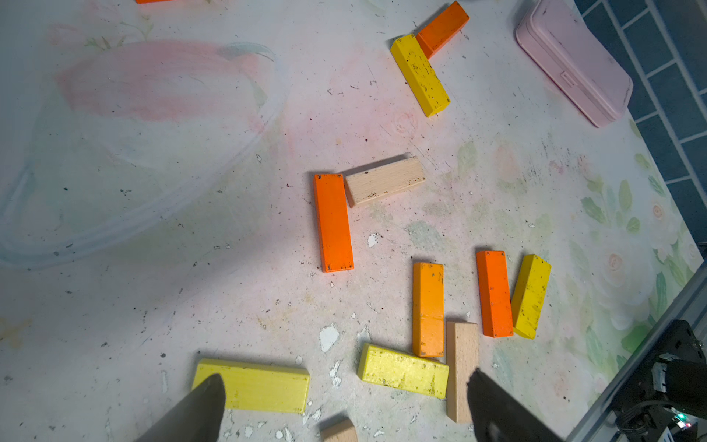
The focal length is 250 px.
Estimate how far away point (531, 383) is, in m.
0.290
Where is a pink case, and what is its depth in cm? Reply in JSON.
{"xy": [553, 35], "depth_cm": 33.8}
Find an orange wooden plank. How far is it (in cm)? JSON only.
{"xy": [438, 32], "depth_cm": 30.1}
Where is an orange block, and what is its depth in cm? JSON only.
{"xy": [330, 197], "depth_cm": 23.7}
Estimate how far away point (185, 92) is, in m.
0.228
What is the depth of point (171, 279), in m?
0.205
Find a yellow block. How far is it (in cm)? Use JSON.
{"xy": [413, 63], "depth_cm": 28.5}
